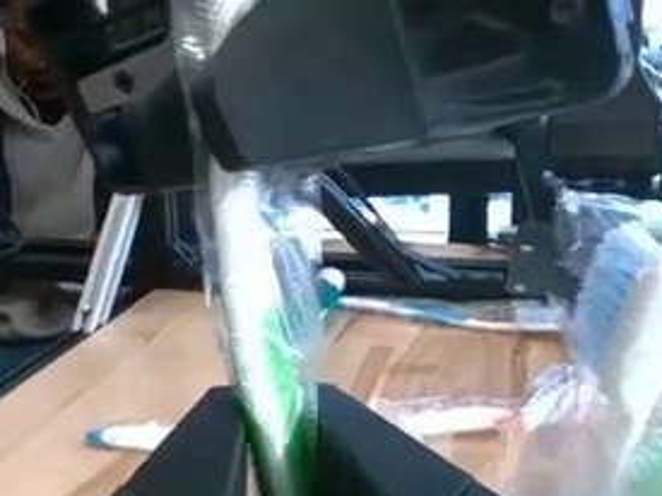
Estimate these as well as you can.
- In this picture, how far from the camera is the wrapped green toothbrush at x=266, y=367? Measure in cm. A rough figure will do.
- ~9 cm
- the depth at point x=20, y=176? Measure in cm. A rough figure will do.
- ~125 cm
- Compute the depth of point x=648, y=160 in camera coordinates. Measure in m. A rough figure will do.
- ~0.55 m
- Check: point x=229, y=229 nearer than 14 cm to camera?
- Yes
